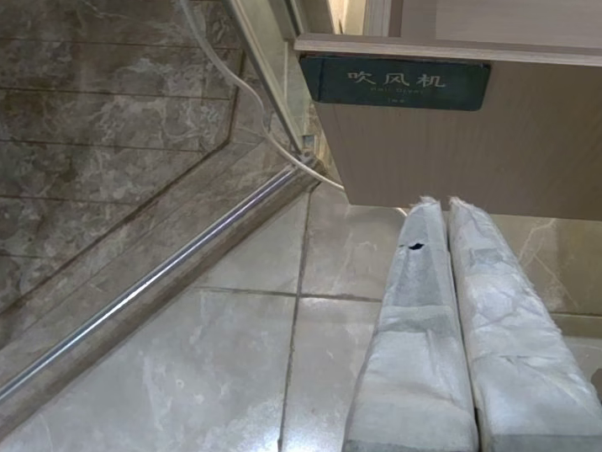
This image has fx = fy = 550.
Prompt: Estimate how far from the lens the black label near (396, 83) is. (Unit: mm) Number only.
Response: 287

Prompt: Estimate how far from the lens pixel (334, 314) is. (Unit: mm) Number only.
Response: 686

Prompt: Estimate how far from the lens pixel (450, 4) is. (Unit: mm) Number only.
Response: 494

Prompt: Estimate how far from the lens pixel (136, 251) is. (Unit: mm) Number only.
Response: 733

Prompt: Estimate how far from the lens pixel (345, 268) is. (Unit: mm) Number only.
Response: 701

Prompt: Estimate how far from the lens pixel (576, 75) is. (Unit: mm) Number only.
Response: 255

